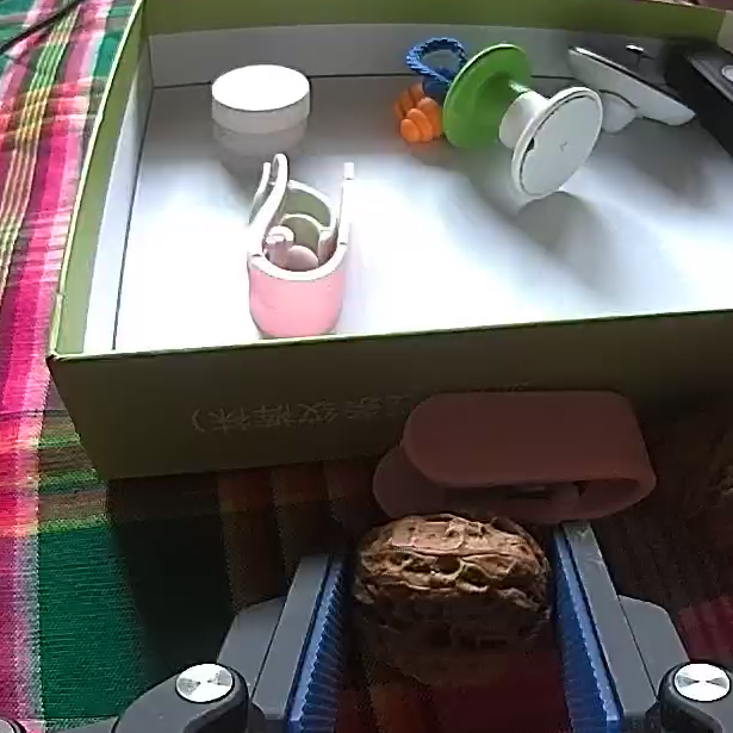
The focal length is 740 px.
Operator: What's nearer the camera in this picture, the walnut @ (452, 591) or the pink case @ (539, 458)?
Robot: walnut
Operator: Looking at the walnut @ (452, 591), how wide is it, in centimetres?
Robot: 2.8
